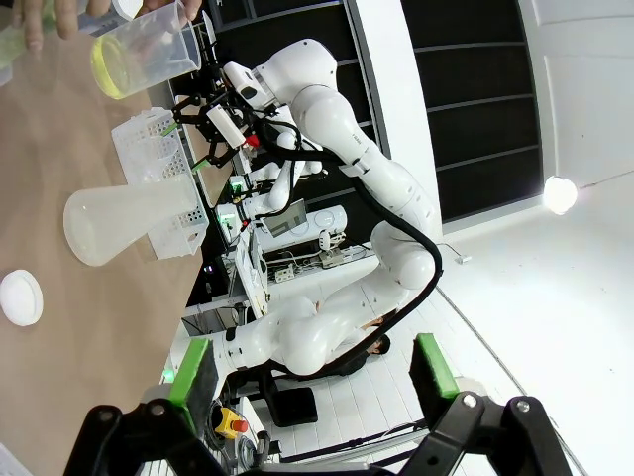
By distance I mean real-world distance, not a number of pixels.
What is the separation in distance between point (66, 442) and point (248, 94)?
555 mm

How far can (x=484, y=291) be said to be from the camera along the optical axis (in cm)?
357.0

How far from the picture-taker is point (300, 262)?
5.101m

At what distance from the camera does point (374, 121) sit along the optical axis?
419.4 centimetres

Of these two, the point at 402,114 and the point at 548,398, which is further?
the point at 402,114

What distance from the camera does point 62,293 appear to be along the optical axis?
1.110 feet

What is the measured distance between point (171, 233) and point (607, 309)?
3837mm

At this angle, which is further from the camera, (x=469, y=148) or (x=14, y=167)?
(x=469, y=148)

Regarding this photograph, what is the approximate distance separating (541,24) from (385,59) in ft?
7.912

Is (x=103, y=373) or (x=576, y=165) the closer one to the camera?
(x=103, y=373)

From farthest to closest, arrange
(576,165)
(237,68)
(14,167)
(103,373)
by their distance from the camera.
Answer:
(576,165) > (237,68) > (103,373) > (14,167)

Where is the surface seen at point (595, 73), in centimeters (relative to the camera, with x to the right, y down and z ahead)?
(342.3, -208.1, 303.0)

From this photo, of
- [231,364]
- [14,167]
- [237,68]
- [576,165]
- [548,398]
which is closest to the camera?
[14,167]

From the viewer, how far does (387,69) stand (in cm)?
380.4

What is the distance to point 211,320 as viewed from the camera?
135.95 inches

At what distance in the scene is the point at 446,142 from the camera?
14.289ft

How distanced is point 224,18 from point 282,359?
12.826 feet

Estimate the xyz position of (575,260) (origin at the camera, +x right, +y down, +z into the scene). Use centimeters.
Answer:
(309.3, 18.3, 348.4)

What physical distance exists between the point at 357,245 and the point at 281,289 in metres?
1.189

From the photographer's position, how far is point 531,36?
3.793m

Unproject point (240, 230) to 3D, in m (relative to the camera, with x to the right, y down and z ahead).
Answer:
(-0.423, -0.081, 2.006)

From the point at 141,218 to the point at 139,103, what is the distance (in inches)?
18.88

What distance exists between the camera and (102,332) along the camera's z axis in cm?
39.9
